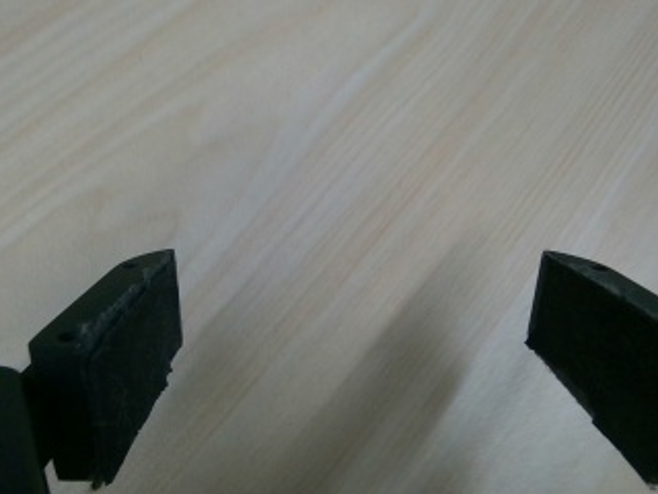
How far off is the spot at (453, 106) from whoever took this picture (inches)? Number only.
5.9

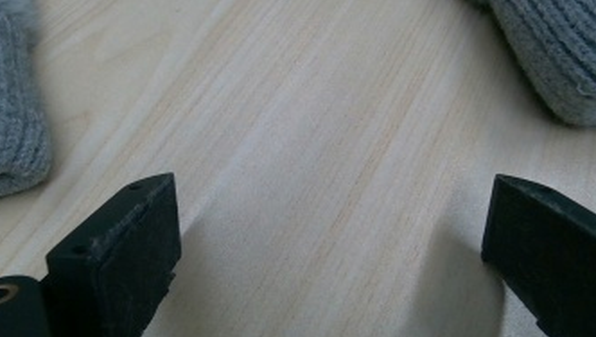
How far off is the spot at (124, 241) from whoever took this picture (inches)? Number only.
2.6

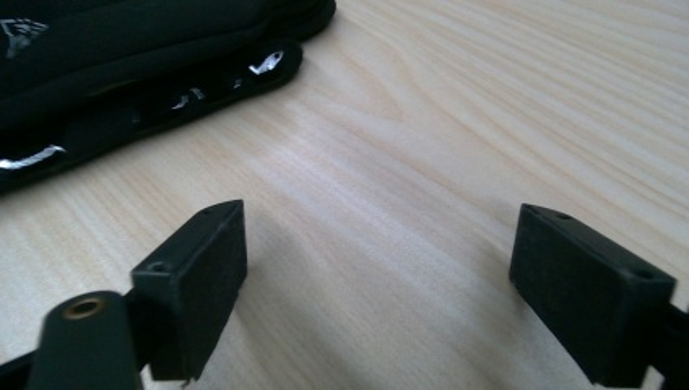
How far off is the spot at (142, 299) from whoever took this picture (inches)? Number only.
2.4

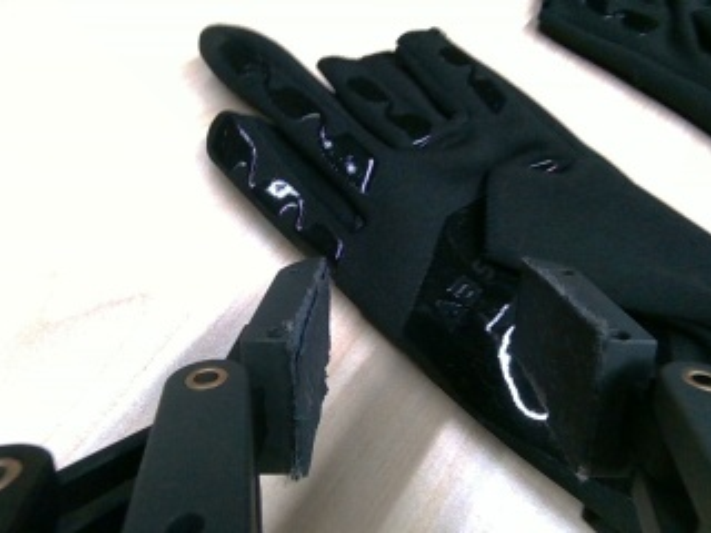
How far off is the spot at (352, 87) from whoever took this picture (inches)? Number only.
6.2

